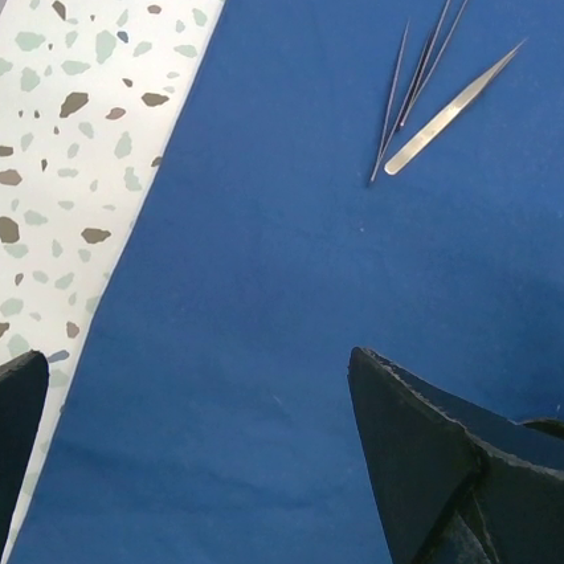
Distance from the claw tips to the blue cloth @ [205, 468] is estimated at 193 mm.
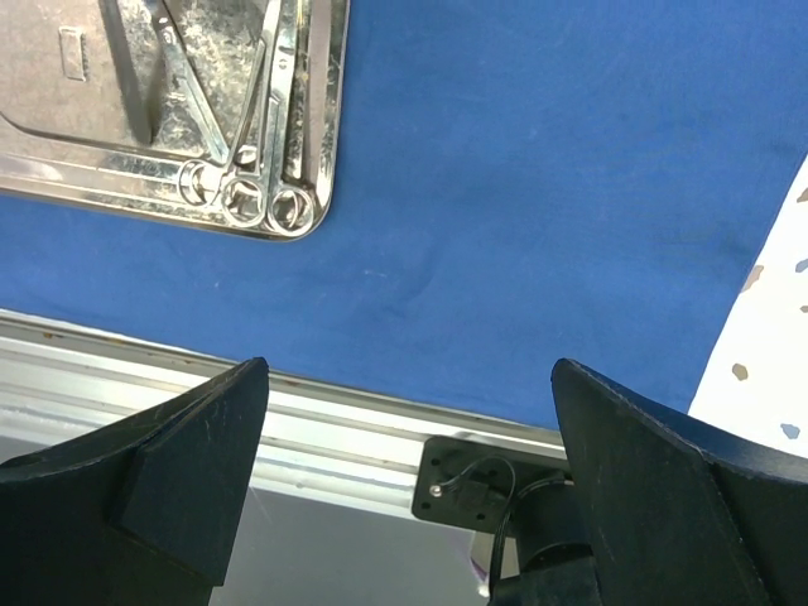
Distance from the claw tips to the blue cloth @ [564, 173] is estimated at 170 mm.
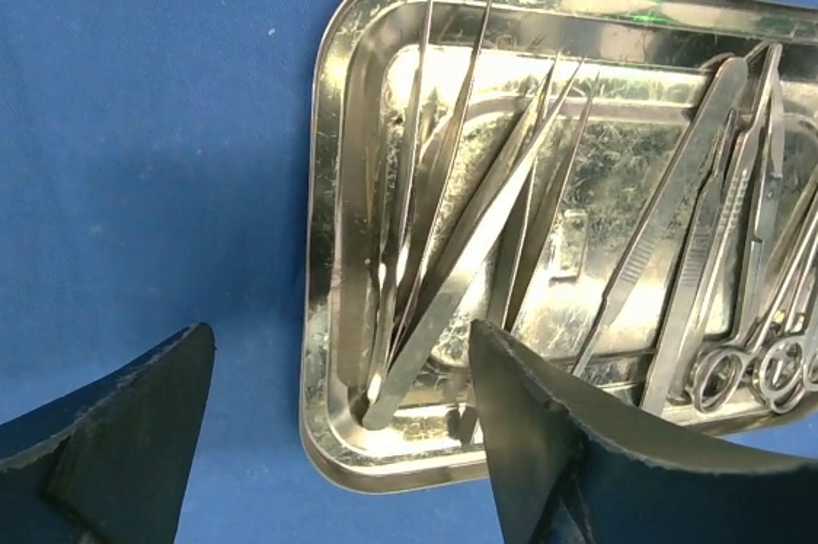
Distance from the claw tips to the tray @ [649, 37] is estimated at 129 mm.
